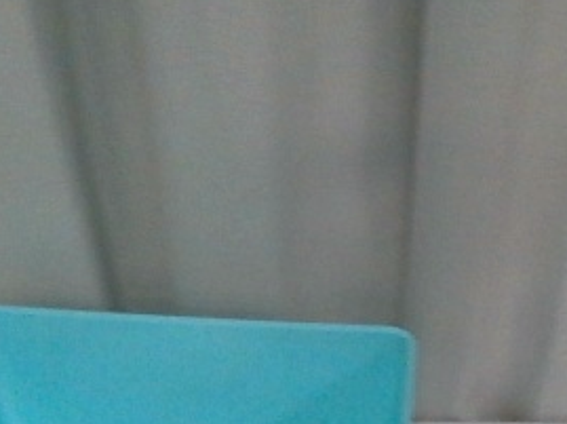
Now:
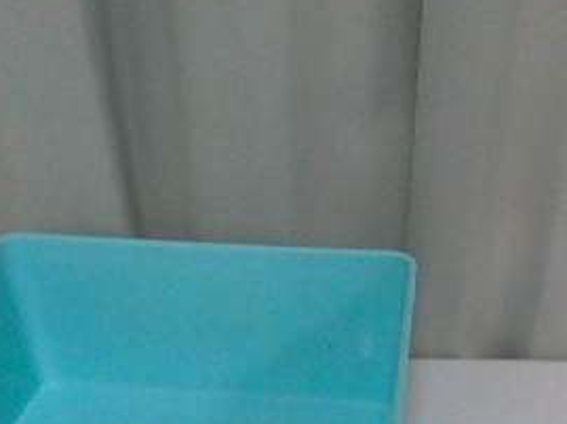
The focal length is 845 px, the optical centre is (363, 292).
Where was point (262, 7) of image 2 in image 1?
[243, 64]
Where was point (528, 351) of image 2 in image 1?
[533, 411]
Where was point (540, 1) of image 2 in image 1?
[553, 56]
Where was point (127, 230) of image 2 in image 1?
[100, 291]
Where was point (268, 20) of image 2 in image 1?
[251, 77]
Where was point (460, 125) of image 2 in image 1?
[464, 187]
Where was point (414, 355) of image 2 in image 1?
out of view
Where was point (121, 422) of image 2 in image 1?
out of view
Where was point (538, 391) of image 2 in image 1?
out of view
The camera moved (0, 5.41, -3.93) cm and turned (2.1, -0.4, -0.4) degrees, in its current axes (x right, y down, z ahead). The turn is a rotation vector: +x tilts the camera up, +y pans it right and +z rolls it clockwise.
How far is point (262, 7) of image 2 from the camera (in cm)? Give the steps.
Match in image 1: (243, 64)
Lens distortion: small
With the camera's turn undone = (243, 64) rotated by (-2.1, 0.4, 0.4) degrees = (252, 96)
Shift in y = 96 - 7 = 89 px
Pixels from centre = 96 - 292 = -196 px
Depth = (focal length * move down - pixels from centre * move ahead) / shift = (845 * 5.41 - (-196) * (-3.93)) / 89 = (4571.45 - 770.28) / 89 = 3801.17 / 89 = 42.7 cm
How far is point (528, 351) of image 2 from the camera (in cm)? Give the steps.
Match in image 1: (533, 411)
Lens distortion: small
With the camera's turn undone = (533, 411) rotated by (-2.1, 0.4, 0.4) degrees = (539, 444)
Shift in y = 444 - 351 = 93 px
Pixels from centre = 444 - 292 = 152 px
Depth = (focal length * move down - pixels from centre * move ahead) / shift = (845 * 5.41 - 152 * (-3.93)) / 93 = (4571.45 - (-597.36)) / 93 = 5168.81 / 93 = 55.6 cm
